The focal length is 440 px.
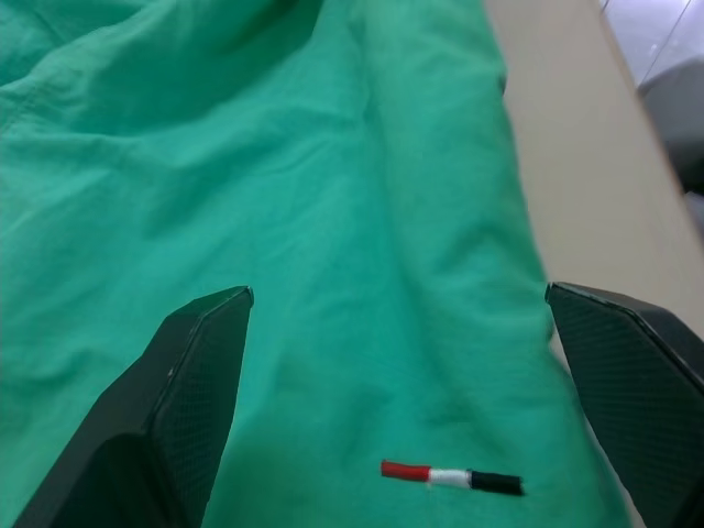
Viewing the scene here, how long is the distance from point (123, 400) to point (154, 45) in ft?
0.591

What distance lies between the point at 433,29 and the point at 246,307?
0.135m

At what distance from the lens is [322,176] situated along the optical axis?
16.5 centimetres

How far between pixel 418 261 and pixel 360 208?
0.130ft

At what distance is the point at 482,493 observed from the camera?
100 mm

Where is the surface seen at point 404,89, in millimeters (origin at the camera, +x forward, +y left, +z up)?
(157, -19, 63)

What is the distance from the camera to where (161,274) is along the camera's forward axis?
0.478 ft

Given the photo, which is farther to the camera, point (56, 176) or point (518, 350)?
point (56, 176)

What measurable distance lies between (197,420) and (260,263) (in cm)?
8.4

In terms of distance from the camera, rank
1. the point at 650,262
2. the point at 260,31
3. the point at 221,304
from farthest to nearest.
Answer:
the point at 260,31
the point at 650,262
the point at 221,304

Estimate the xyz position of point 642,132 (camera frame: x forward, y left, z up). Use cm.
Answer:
(16.6, -11.3, 5.1)

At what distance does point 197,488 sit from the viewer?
0.223 ft

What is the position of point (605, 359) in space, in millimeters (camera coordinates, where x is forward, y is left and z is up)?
(80, -47, -17)

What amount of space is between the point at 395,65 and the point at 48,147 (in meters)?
0.136

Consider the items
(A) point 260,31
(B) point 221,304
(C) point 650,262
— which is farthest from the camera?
(A) point 260,31

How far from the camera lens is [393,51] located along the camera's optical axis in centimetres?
16.7

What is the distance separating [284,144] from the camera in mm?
175

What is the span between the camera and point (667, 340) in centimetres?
6.6

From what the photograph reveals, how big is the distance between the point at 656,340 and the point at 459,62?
12.6cm

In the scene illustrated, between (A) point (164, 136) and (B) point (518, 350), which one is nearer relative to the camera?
(B) point (518, 350)

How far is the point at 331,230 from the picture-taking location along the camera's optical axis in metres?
0.148

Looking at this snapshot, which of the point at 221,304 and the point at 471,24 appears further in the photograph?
the point at 471,24

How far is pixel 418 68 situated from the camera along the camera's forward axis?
6.27 inches
